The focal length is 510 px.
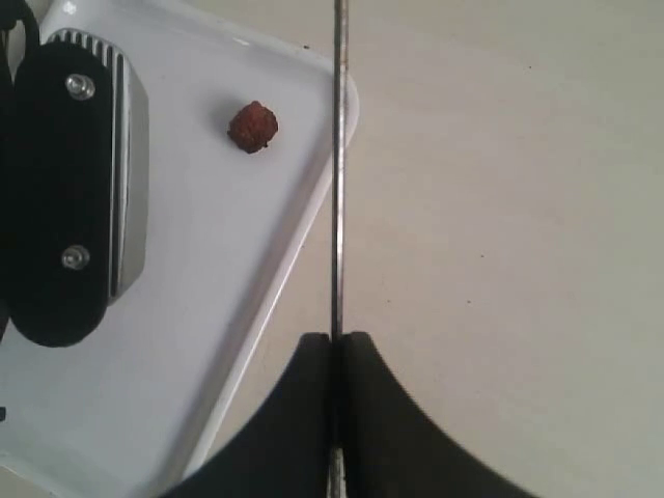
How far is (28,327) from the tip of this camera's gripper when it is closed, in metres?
0.092

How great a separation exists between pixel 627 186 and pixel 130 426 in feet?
0.912

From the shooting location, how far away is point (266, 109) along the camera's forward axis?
0.874 ft

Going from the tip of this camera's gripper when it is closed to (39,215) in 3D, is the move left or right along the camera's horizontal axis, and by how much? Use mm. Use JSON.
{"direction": "left", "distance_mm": 81}

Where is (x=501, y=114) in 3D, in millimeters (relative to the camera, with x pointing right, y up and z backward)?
(90, 60, -270)

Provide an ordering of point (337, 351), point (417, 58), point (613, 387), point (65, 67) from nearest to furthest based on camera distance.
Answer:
point (337, 351) → point (65, 67) → point (613, 387) → point (417, 58)

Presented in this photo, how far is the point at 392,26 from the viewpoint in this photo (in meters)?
0.285

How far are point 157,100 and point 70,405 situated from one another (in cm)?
17.1

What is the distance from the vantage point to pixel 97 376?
270 mm

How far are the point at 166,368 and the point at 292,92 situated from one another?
0.162 m

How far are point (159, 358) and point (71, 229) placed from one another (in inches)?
5.59

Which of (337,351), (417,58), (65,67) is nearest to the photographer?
(337,351)

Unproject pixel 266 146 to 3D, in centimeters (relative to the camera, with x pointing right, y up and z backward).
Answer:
(-3.4, 4.4, -27.2)

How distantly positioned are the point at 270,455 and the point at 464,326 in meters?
0.199

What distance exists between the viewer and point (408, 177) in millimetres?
270

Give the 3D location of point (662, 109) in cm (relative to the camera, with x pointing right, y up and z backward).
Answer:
(16.8, 6.1, -26.1)

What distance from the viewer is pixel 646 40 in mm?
268

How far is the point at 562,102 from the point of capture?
26.7cm

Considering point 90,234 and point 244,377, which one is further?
point 244,377

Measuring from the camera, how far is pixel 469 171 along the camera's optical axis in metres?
0.267

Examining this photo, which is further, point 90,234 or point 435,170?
point 435,170

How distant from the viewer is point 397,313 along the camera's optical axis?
259 mm

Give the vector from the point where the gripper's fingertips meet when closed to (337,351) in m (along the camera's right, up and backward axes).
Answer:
(0.000, 0.008, 0.014)

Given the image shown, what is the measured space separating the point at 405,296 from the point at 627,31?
0.181 metres

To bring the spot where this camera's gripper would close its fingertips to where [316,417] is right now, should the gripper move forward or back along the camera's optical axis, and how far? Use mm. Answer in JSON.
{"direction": "back", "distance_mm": 39}

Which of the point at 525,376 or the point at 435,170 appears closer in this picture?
the point at 525,376

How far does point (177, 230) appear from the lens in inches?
10.93
